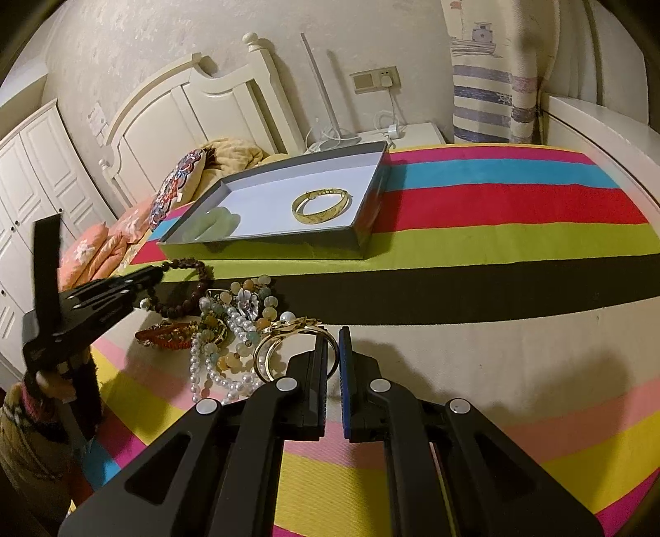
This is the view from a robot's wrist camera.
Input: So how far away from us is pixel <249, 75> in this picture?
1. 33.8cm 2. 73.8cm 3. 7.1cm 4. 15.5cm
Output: 2
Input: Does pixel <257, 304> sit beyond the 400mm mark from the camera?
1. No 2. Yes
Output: 1
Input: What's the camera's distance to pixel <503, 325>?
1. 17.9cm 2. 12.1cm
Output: 2
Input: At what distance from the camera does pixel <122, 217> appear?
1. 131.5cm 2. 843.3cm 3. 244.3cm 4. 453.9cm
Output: 1
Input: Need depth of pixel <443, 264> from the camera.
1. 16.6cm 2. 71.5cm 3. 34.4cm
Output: 1
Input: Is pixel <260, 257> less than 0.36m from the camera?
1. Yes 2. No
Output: 1
